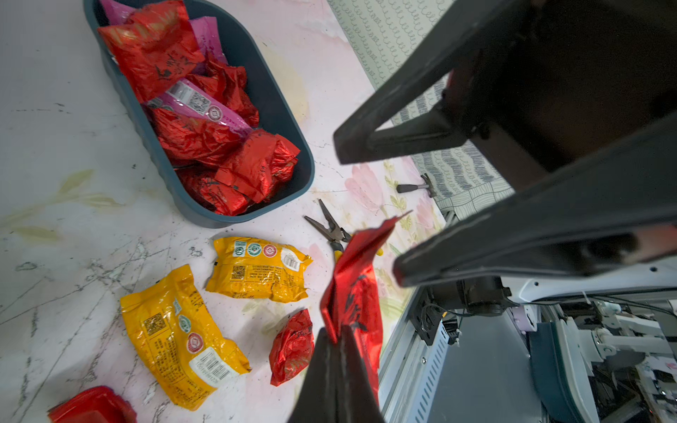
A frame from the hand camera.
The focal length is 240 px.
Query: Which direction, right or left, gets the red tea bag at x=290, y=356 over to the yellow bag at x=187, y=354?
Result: Left.
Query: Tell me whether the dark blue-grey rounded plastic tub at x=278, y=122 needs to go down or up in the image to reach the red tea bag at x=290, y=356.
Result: Down.
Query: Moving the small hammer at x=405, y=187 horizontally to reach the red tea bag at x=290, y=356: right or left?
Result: Left.
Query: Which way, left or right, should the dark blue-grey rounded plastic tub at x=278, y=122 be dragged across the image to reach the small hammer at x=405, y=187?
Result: Right.
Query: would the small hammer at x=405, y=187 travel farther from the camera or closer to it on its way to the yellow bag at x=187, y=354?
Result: Closer.
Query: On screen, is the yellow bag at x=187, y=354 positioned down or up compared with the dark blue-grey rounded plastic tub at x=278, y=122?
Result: Down.
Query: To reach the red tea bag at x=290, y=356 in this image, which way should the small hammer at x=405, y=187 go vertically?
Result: Down.
